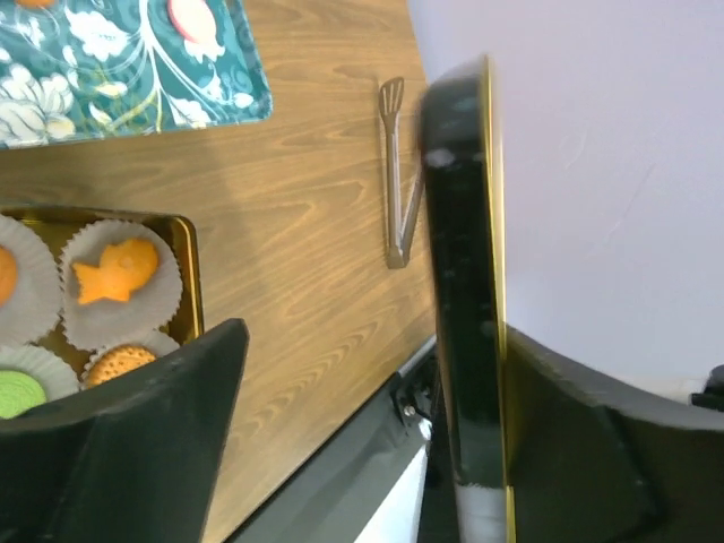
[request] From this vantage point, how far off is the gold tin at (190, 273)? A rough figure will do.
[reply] Maybe 327 millimeters.
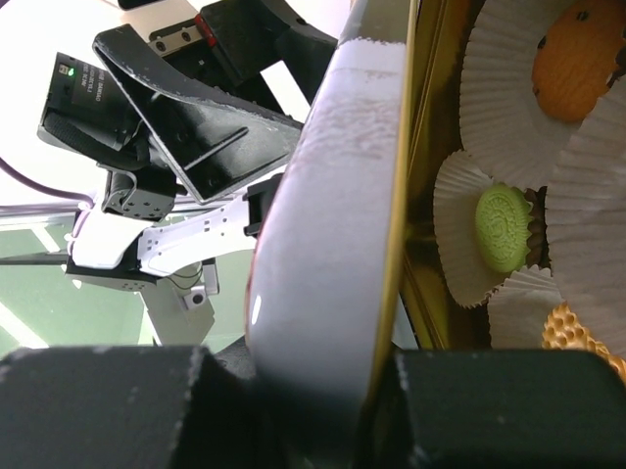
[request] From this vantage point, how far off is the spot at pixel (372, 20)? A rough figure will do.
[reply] Maybe 96 millimeters.
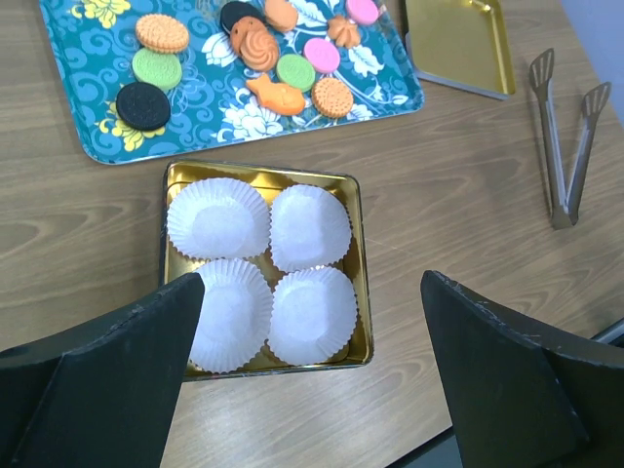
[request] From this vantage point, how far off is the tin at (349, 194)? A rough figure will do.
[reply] Maybe 363 millimeters.
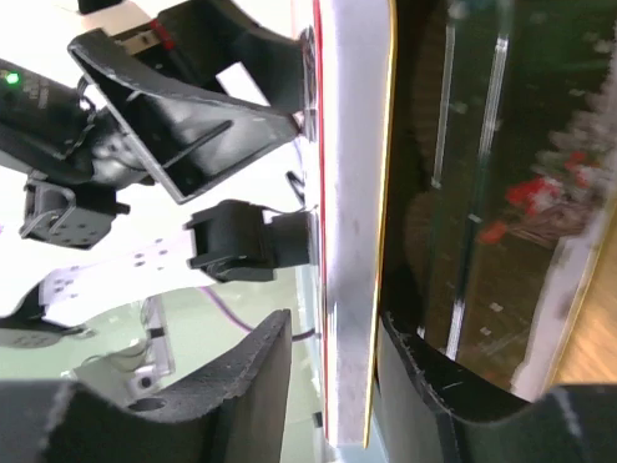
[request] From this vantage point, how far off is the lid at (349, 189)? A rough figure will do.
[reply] Maybe 109 millimeters.
